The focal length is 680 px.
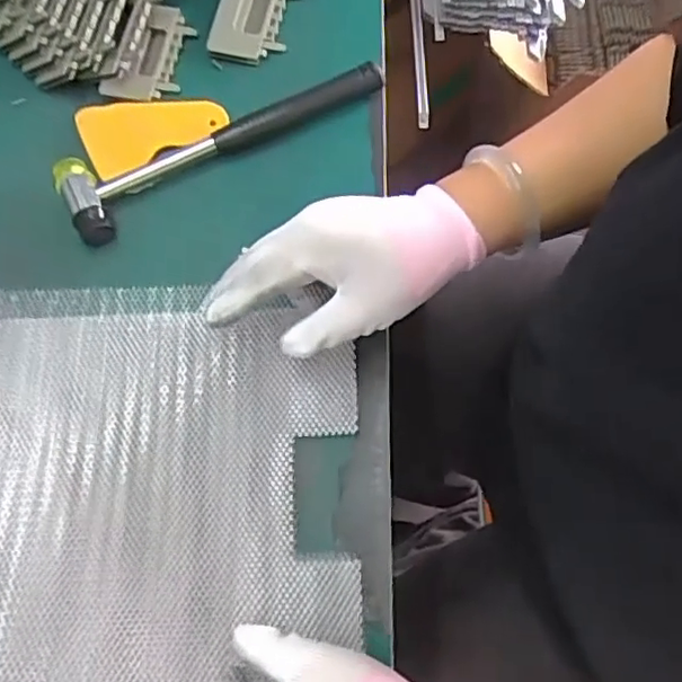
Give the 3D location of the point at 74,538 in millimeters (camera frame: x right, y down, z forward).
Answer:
(-152, 113, 398)

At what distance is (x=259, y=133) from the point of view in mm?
495

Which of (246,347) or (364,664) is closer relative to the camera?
(364,664)

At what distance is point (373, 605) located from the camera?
41.6 centimetres

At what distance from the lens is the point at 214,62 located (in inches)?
20.83

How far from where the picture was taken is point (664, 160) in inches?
11.99

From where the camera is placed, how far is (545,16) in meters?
0.728

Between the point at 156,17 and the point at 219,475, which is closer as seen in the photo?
the point at 219,475

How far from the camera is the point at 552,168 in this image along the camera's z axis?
409mm

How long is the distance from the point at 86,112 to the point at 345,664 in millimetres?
415

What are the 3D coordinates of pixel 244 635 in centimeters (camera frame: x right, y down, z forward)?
(-5.2, 15.9, 37.1)

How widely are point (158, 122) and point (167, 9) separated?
9.0 centimetres

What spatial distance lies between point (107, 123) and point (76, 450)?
24.8cm

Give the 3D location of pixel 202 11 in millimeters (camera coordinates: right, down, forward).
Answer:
(-108, -257, 546)

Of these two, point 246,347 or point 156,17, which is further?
point 156,17

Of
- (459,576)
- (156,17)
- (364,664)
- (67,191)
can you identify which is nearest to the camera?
(364,664)

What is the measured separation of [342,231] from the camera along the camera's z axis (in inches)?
15.66

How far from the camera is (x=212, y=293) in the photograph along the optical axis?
0.431 m

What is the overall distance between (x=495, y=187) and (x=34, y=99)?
34.9 cm

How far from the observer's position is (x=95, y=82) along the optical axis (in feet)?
1.690

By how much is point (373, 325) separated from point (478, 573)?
0.305 metres

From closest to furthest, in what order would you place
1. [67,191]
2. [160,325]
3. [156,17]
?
[160,325] < [67,191] < [156,17]

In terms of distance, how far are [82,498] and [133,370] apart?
0.081 metres
